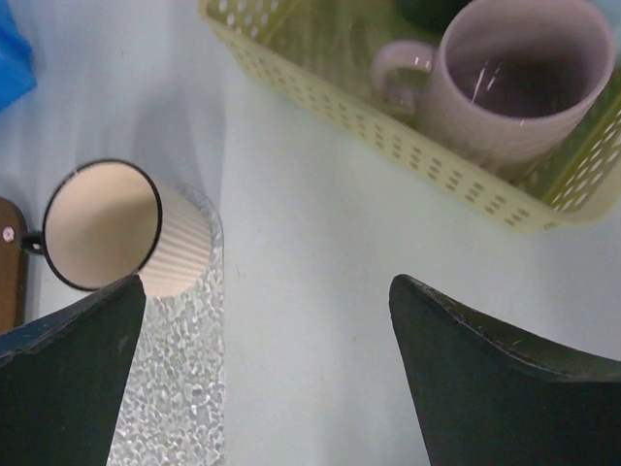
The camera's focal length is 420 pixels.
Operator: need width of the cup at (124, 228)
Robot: roughly 8.2 centimetres
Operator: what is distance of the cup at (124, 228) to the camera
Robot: roughly 32.9 centimetres
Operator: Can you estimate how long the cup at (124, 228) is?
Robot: roughly 11.6 centimetres
